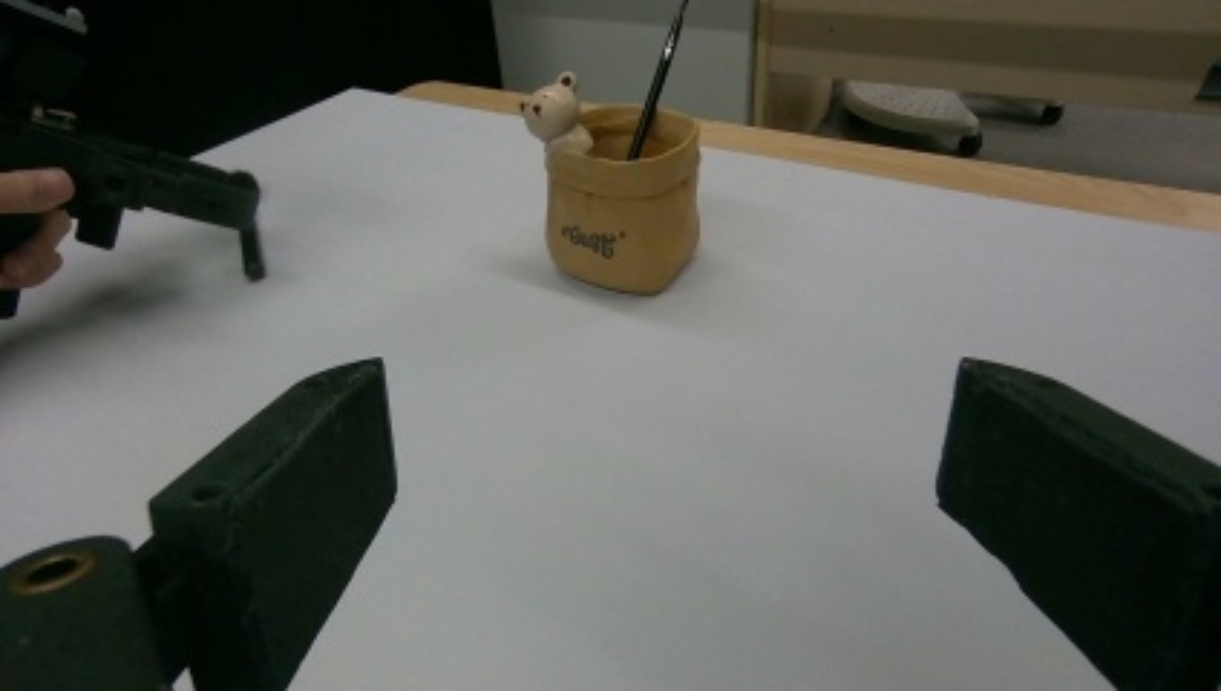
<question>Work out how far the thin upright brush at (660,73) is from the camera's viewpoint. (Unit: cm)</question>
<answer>32.3 cm</answer>
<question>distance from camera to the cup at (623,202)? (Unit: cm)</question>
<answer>29.7 cm</answer>
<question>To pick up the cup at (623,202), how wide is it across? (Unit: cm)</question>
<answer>7.5 cm</answer>
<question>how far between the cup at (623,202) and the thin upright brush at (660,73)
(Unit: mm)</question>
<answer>80 mm</answer>
